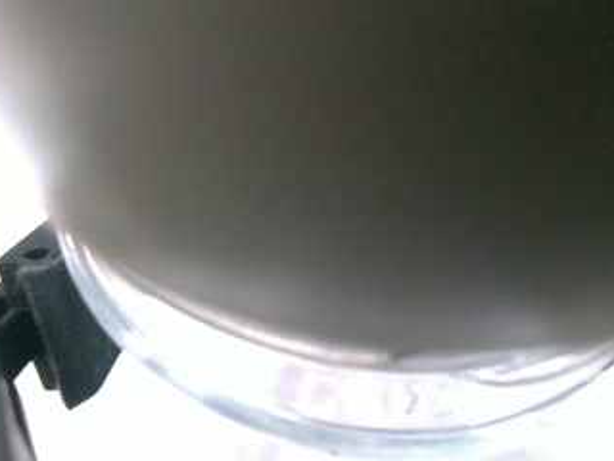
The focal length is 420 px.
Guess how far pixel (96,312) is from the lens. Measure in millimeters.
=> 75mm
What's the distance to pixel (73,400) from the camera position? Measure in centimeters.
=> 7.5cm
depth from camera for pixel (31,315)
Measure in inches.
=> 2.9in
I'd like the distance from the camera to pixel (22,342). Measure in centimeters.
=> 7.1cm
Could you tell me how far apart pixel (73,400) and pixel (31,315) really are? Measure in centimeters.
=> 1.7cm
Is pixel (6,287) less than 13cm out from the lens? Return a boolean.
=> true
